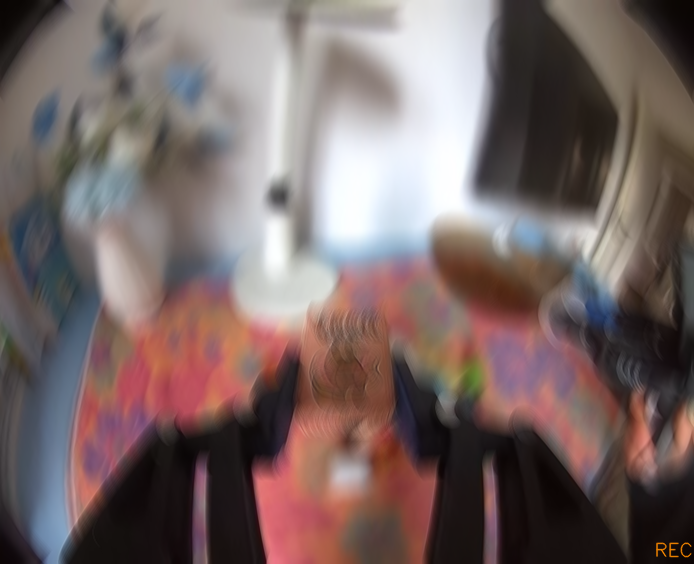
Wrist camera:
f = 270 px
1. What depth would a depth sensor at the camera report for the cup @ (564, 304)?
6.9 in
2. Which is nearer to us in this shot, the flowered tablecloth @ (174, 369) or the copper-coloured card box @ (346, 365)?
the copper-coloured card box
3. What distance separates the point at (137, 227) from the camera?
13.3 in
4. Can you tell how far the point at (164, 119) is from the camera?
8.6 in
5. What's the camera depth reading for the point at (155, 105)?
8.4 in
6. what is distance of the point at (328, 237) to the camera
19.9 in
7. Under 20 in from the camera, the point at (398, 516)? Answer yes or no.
yes
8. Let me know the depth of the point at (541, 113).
13.8 in
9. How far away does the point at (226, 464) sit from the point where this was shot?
2.0 in
